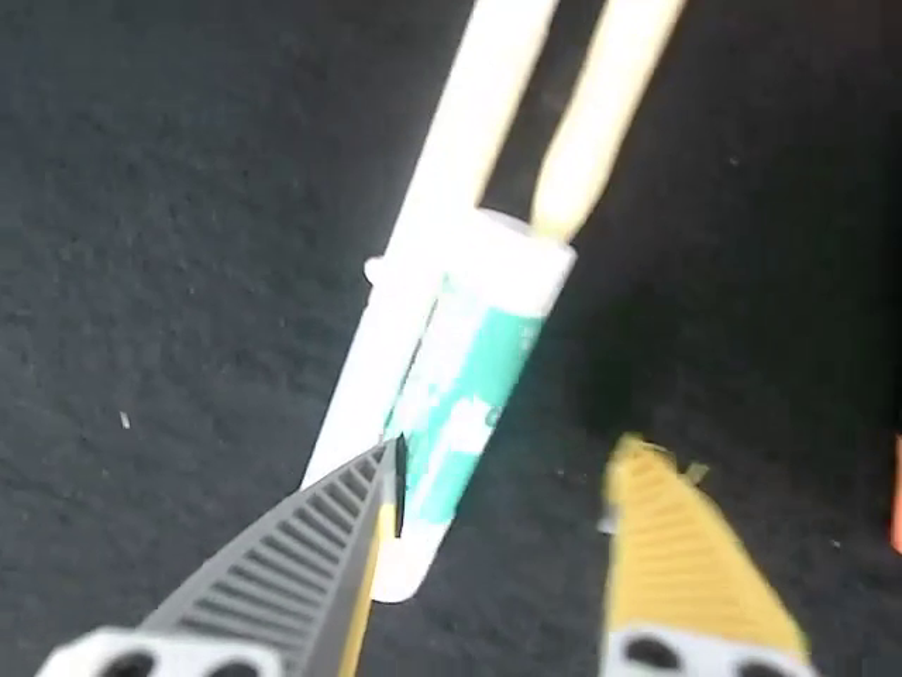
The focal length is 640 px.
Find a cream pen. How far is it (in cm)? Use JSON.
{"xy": [599, 114], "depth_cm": 11.3}
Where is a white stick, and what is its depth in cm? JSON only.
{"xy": [440, 188], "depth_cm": 12.0}
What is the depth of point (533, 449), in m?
0.137
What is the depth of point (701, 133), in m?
0.112
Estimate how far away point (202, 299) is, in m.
0.132
